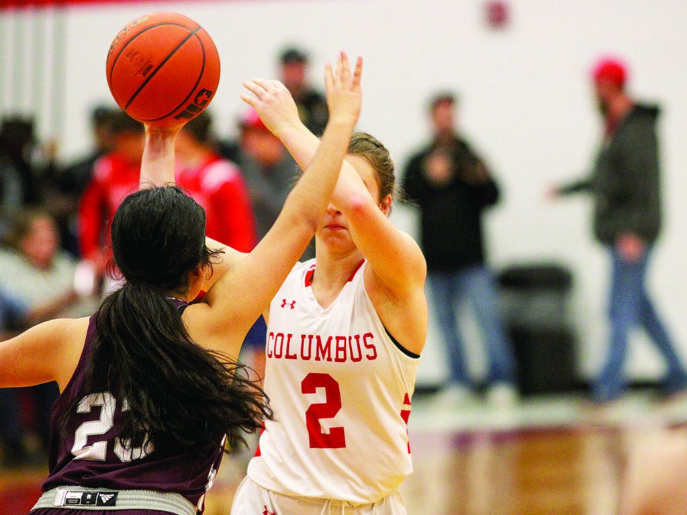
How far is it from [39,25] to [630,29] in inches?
236

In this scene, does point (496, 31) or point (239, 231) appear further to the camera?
point (496, 31)

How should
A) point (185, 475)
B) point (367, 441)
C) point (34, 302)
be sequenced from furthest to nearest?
1. point (34, 302)
2. point (367, 441)
3. point (185, 475)

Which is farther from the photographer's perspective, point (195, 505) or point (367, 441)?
point (367, 441)

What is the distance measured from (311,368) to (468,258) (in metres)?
12.6

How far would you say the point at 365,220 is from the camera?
218 inches

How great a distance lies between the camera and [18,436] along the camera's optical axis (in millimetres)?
14212

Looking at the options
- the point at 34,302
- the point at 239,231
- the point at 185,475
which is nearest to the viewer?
the point at 185,475

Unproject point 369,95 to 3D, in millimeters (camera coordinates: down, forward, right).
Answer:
(-1578, 20549, 248)

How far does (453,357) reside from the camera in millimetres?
18851

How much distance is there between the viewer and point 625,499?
308cm

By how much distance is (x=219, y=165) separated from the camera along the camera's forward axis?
38.4 ft

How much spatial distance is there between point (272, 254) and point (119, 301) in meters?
0.37

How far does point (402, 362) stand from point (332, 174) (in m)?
1.19

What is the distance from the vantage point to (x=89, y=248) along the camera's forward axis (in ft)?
43.4

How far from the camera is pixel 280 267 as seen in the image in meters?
4.87

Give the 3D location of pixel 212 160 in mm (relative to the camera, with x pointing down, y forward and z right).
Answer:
(-542, 11784, -729)

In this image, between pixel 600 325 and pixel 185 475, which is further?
pixel 600 325

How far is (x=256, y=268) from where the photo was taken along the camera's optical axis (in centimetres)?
484

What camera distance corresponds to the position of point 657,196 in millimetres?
17033

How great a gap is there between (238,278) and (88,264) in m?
9.29

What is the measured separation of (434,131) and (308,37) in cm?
253

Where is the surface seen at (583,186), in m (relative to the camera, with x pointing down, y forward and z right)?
(-0.62, 18.51, 2.10)
